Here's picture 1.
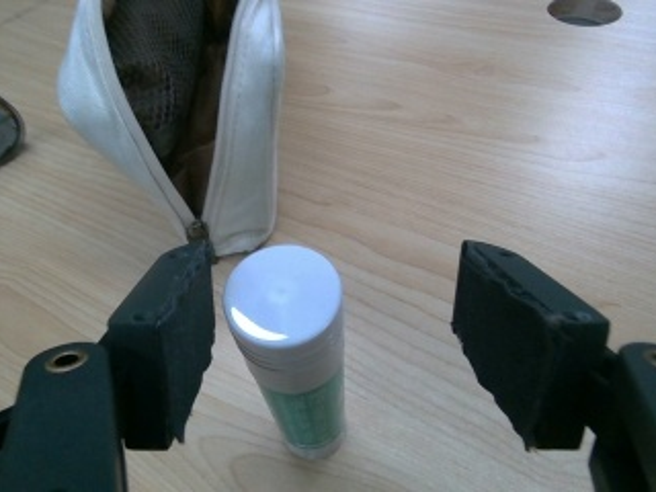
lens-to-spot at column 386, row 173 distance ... 25.1 cm.
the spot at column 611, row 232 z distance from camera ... 21.8 cm.
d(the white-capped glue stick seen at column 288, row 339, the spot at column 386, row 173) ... 17.7 cm.
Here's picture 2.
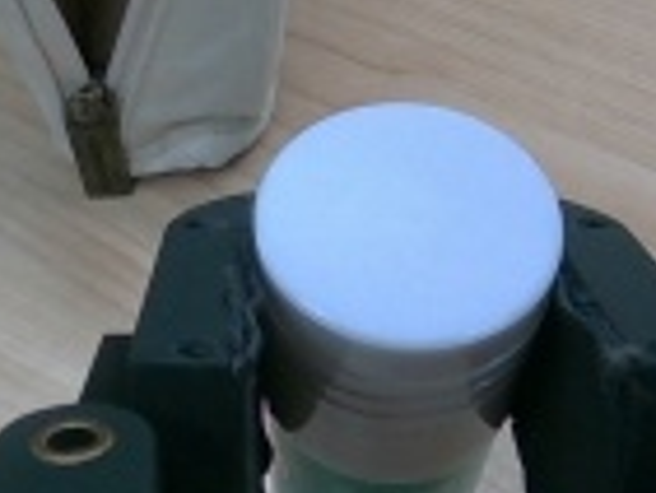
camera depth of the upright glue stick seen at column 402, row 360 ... 7.9 cm.
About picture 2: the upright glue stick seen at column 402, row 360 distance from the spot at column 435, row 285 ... 0.7 cm.
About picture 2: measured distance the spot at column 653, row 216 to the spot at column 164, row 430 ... 15.0 cm.
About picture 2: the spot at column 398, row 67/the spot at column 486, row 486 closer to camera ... The spot at column 486, row 486.
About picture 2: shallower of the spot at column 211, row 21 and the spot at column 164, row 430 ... The spot at column 164, row 430.
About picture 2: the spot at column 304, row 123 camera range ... 21.9 cm.
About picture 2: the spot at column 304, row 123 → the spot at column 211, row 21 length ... 4.9 cm.
